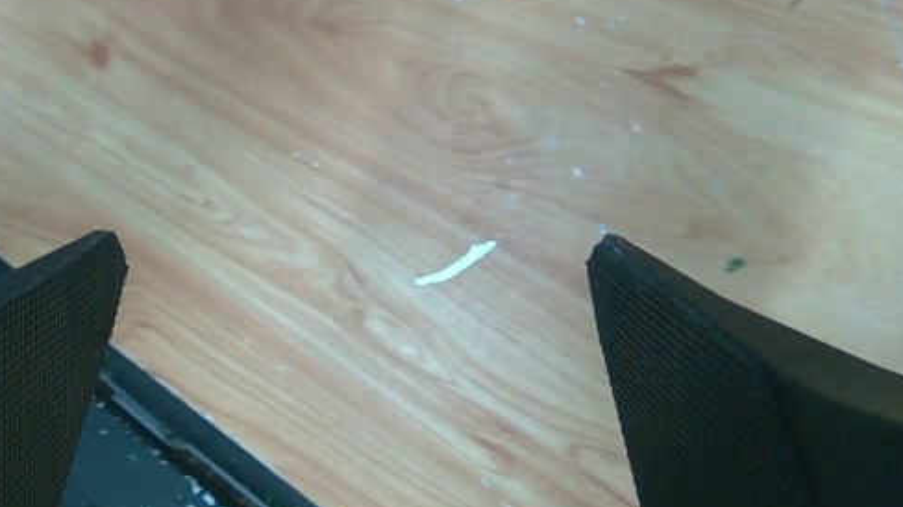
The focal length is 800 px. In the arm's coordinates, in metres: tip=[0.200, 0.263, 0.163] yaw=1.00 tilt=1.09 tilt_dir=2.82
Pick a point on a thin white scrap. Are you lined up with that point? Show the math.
Thin white scrap: pixel (476, 252)
Going straight down, the gripper lands at: (553, 263)
Error right in the picture: about -0.029 m
Error up in the picture: about 0.004 m
Picture right, in the arm's axes = (cos(yaw), sin(yaw)) = (cos(1.00), sin(1.00)) = (0.540, 0.841)
Picture up, in the arm's axes = (-sin(yaw), cos(yaw)) = (-0.841, 0.540)
Move = error right * picture right + error up * picture up = -0.029 * (0.540, 0.841) + 0.004 * (-0.841, 0.540) = (-0.019, -0.022) m
New position = tip + move = (0.200, 0.263) + (-0.019, -0.022) = (0.181, 0.241) m
Length of the move = sqrt((-0.019)^2 + (-0.022)^2) = 0.029 m
Lined up (within 0.02 m)? 0.029 >= 0.02, so no
